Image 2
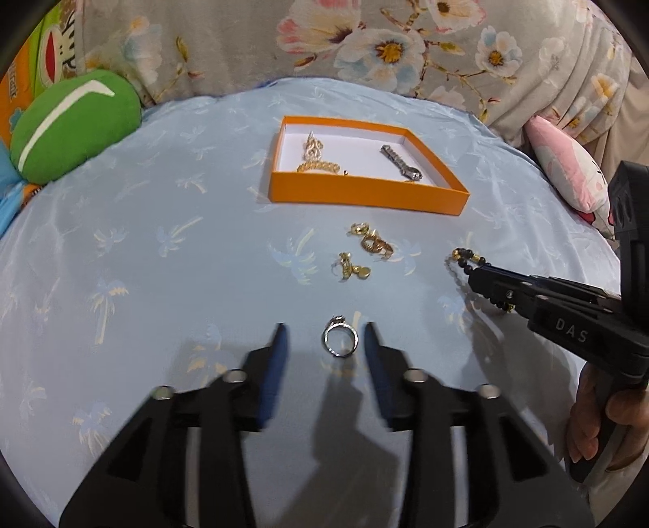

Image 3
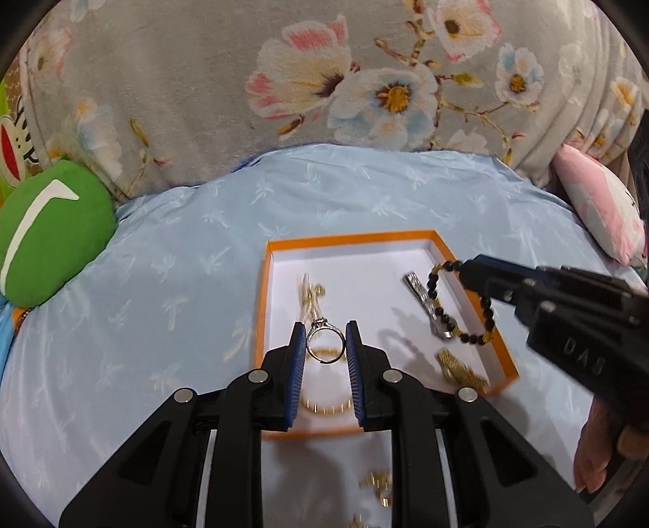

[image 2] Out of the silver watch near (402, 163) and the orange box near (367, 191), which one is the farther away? The silver watch.
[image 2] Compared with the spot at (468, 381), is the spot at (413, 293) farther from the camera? Yes.
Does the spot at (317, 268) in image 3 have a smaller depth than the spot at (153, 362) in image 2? No.
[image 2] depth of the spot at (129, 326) Approximately 0.122 m.
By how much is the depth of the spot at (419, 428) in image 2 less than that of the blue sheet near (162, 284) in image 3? 0.217 m.
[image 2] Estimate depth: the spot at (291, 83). Approximately 0.451 m.
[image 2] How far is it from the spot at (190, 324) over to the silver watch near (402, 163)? Approximately 0.311 m.
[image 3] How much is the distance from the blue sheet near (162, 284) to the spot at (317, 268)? Approximately 0.201 m.
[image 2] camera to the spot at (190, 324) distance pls Approximately 0.133 m.
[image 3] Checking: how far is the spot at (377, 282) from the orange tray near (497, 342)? Approximately 0.143 m.
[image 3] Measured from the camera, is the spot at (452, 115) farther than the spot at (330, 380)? Yes.
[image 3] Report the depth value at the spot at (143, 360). Approximately 0.192 m.
